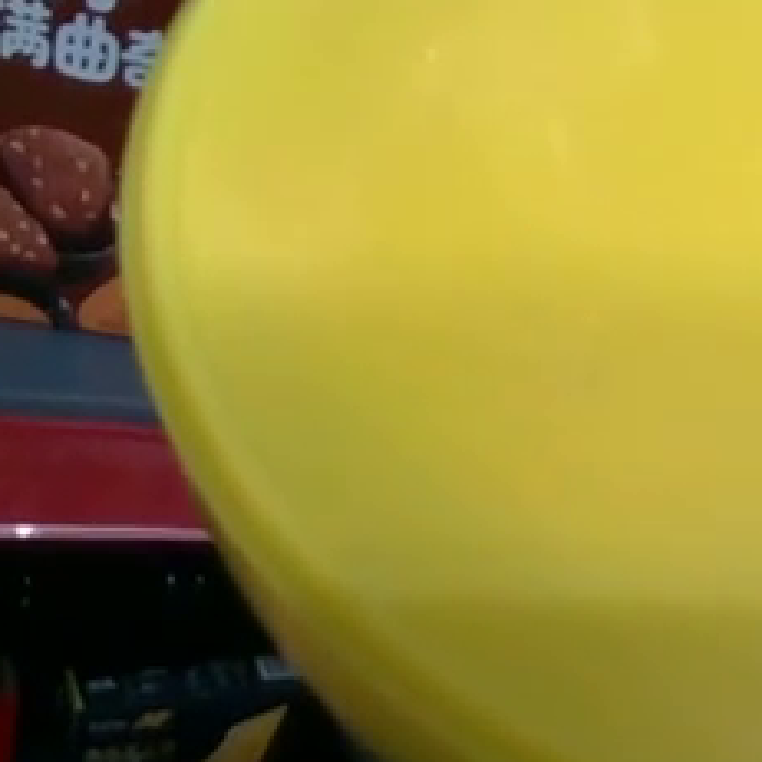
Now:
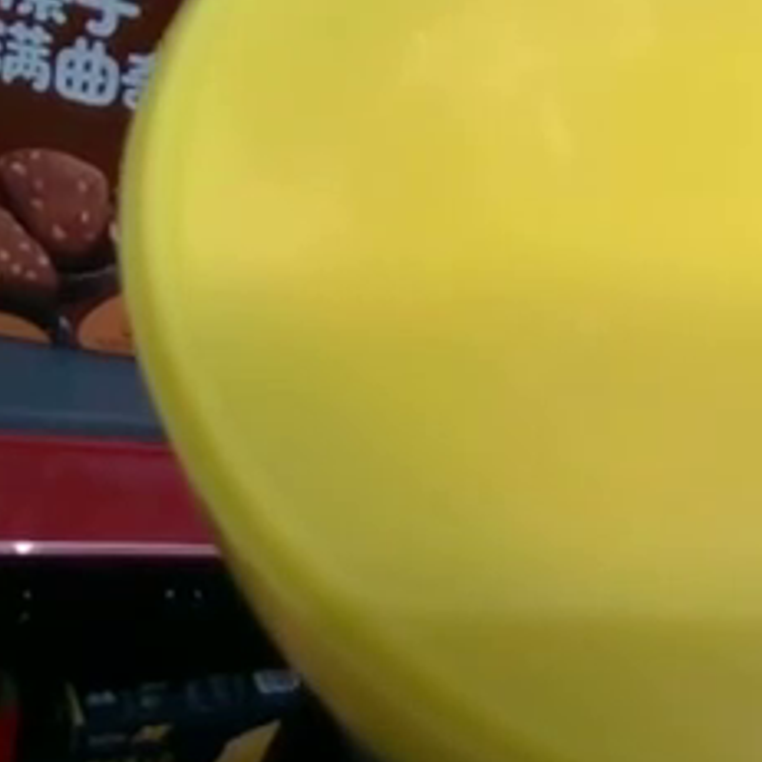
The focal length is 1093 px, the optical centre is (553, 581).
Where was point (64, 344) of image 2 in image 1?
[64, 326]
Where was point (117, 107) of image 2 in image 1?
[118, 83]
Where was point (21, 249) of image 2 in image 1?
[20, 228]
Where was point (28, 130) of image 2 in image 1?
[27, 107]
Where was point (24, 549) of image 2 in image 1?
[25, 532]
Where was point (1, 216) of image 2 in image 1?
[0, 194]
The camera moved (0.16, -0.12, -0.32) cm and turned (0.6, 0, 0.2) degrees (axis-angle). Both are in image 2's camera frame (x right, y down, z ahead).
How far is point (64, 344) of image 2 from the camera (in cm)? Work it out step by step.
Same point in image 1: (64, 326)
Lens distortion: small
With the camera's turn undone = (64, 326) rotated by (-0.6, 0, -0.2) degrees = (64, 340)
Parallax in y = 340 - 344 = -4 px, too small to triangulate
Estimated depth: about 38.4 cm
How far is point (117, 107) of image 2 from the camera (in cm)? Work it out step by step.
Same point in image 1: (118, 83)
Lens distortion: small
With the camera's turn undone = (118, 83) rotated by (-0.6, 0, -0.2) degrees = (118, 98)
Parallax in y = 98 - 107 = -9 px, too small to triangulate
Estimated depth: about 33.7 cm
